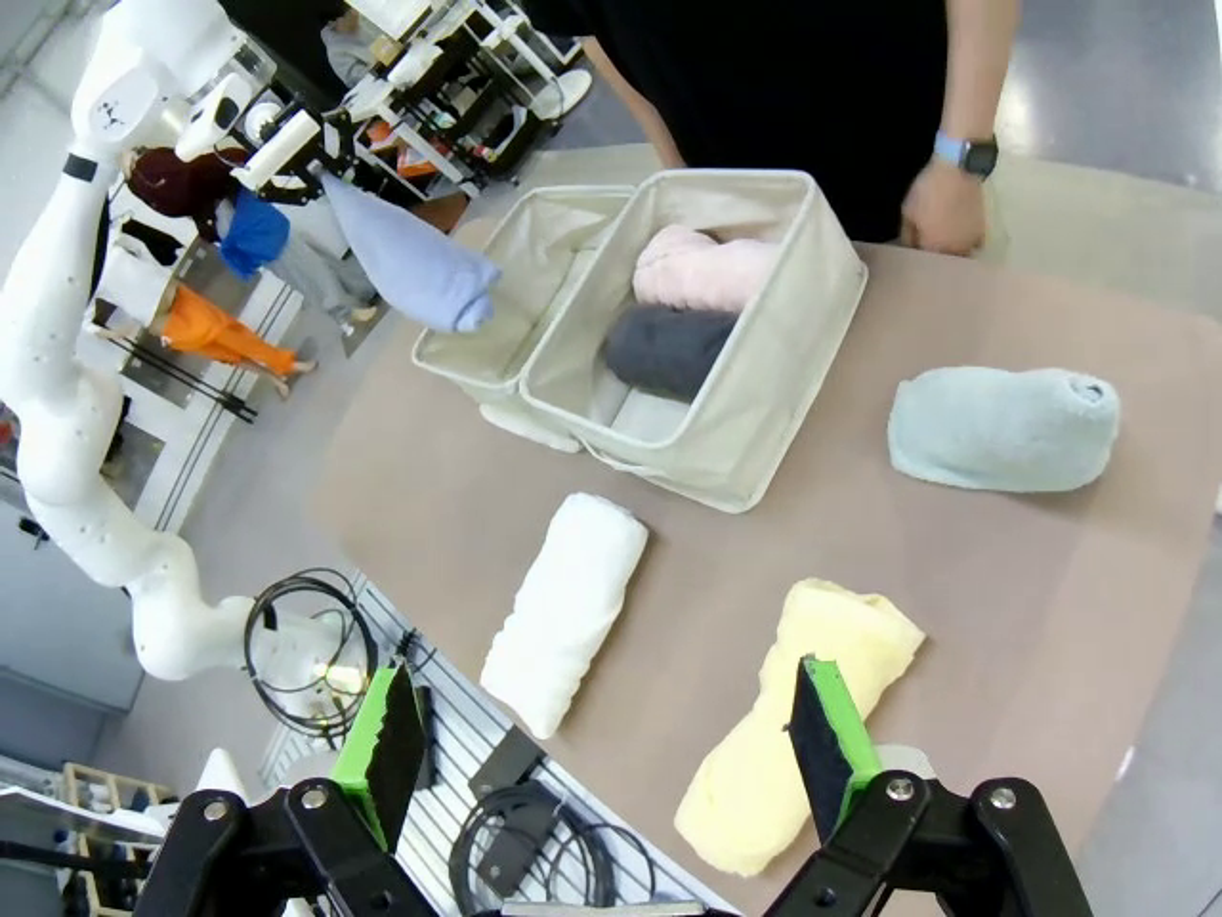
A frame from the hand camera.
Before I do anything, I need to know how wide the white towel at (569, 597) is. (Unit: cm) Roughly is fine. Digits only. 9
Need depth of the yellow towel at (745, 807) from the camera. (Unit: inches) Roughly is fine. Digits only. 17
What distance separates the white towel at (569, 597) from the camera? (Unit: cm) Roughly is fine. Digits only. 61
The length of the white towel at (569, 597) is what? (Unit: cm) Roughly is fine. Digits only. 21
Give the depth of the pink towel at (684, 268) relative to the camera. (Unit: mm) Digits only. 620
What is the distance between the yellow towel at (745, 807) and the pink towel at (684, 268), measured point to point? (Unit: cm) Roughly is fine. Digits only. 46
